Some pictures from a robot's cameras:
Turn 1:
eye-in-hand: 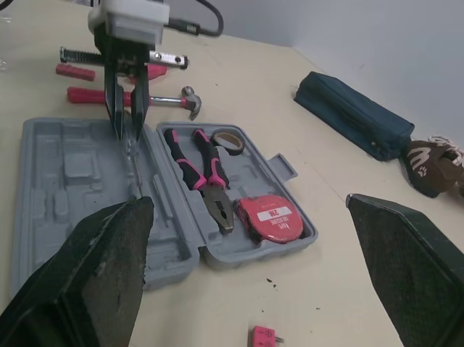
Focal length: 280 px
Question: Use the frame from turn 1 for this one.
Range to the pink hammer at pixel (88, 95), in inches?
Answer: 13.5

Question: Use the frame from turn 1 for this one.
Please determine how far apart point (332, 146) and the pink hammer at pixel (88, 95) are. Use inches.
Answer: 14.8

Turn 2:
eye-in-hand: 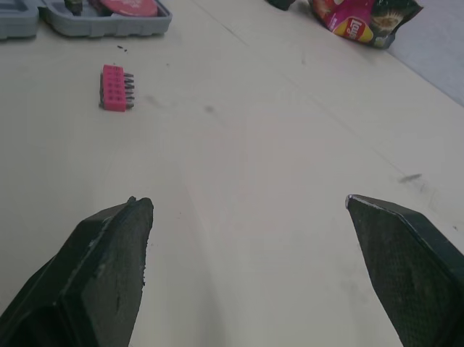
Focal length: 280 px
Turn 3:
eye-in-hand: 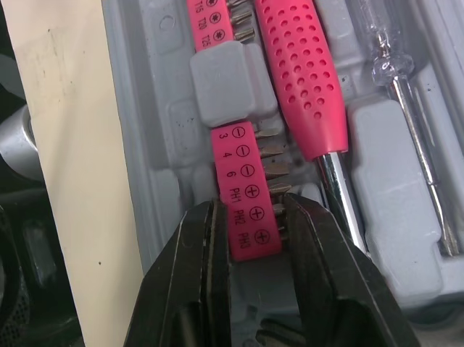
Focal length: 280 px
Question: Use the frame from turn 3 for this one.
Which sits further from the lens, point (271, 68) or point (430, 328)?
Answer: point (271, 68)

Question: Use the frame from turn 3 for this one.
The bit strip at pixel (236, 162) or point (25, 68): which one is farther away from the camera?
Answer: point (25, 68)

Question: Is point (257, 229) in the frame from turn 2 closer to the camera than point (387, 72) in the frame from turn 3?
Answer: no

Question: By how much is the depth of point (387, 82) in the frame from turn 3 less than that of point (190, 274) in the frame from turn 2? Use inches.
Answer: 2.0

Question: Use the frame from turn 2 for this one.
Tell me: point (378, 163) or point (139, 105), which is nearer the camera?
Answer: point (139, 105)

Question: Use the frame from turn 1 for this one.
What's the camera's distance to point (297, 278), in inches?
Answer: 9.5

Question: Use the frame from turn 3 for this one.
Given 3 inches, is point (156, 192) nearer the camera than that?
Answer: no

